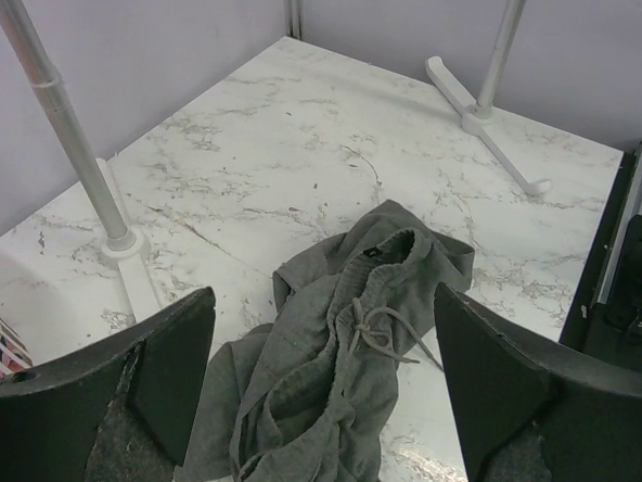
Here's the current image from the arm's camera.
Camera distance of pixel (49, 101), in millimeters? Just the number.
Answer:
391
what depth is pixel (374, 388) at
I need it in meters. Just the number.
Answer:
0.437
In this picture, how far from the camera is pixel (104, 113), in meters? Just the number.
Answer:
0.668
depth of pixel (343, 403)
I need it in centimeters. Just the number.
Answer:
42.4
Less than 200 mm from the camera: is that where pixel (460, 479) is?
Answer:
No
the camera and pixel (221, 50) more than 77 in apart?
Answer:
No
